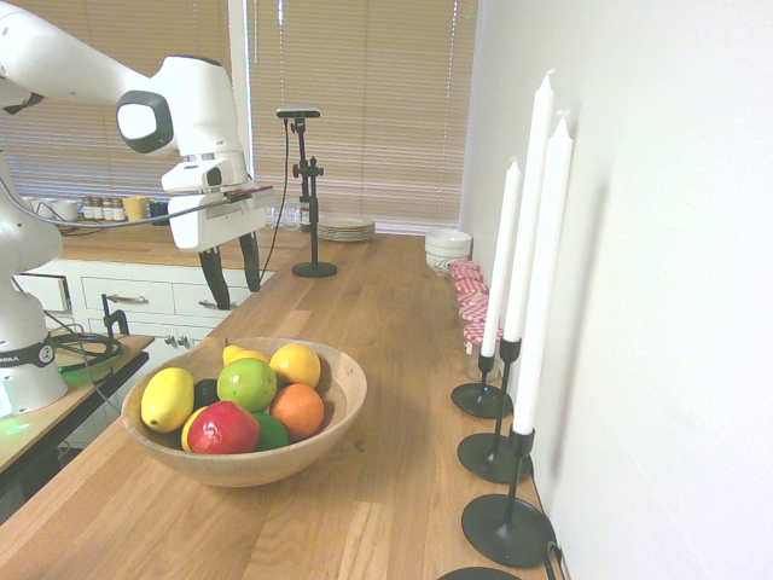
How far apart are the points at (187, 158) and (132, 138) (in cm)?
8.8
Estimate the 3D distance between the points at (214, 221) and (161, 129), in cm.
14.0
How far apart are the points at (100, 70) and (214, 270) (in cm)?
39.0
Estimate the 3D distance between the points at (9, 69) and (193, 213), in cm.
40.0
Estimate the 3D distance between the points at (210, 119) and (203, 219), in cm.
13.6
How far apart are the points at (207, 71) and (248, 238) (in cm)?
24.6
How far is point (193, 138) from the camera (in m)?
0.64
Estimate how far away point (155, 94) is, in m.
0.63
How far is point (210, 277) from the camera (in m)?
0.68
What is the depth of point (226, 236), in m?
0.68
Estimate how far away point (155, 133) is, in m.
0.64
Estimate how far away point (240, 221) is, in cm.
71.7
